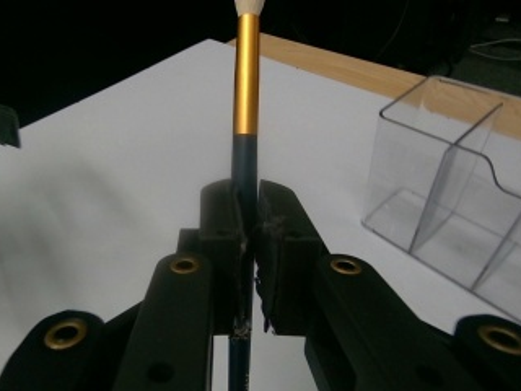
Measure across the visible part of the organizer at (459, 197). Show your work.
Actual size ≈ 12.1 cm
Opposite edges: (457, 283), (486, 89)
Size in the image = sqrt((486 - 457)^2 + (283 - 89)^2) = 196 px
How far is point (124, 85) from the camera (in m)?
0.532
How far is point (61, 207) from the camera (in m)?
0.356
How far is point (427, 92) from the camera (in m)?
0.229
